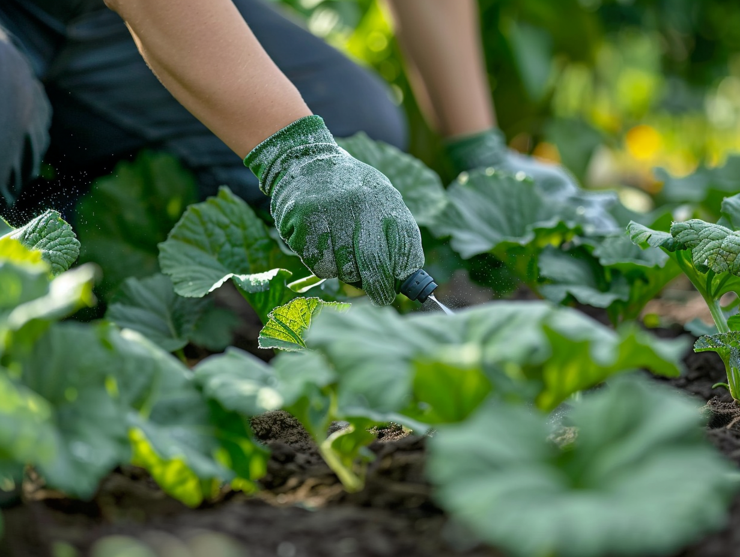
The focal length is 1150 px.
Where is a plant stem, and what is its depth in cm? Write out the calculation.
Pixel: (340, 468)
Opposite edges: (321, 443), (358, 490)
Apparent size = √((358 − 321)² + (490 − 443)²) = 60 px
True size ≈ 4.9 cm
Depth = focal length × true size / apparent size = 1150 × 4.9 / 60 = 93.9 cm
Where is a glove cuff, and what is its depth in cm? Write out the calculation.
Pixel: (289, 149)
Opposite edges: (253, 172), (325, 126)
Apparent size = √((325 − 253)² + (172 − 126)²) = 85 px
True size ≈ 8.5 cm
Depth = focal length × true size / apparent size = 1150 × 8.5 / 85 = 115.0 cm
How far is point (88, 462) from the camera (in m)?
0.807
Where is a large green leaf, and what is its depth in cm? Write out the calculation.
Pixel: (493, 346)
Opposite edges: (309, 346), (682, 349)
Apparent size = √((682 − 309)² + (349 − 346)²) = 373 px
True size ≈ 27.2 cm
Depth = focal length × true size / apparent size = 1150 × 27.2 / 373 = 83.9 cm
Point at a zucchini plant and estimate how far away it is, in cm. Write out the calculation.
Pixel: (427, 368)
Opposite edges: (206, 391), (683, 343)
Apparent size = √((683 − 206)² + (391 − 343)²) = 479 px
True size ≈ 35.4 cm
Depth = focal length × true size / apparent size = 1150 × 35.4 / 479 = 85.0 cm
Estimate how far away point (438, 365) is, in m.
0.817
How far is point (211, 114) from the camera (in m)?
1.121
